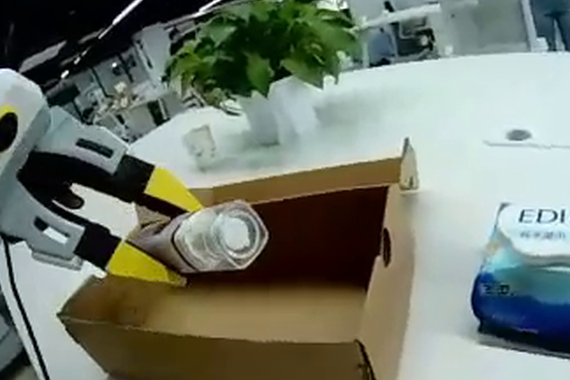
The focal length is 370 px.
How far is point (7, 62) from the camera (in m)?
3.855
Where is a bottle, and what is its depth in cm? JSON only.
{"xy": [224, 236], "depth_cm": 17.4}
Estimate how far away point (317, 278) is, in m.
0.353
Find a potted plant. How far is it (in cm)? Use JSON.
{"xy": [250, 60], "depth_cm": 59.0}
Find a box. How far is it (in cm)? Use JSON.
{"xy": [336, 236], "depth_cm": 32.1}
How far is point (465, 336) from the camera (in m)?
0.232
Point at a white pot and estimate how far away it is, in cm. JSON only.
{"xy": [282, 116], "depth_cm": 71.7}
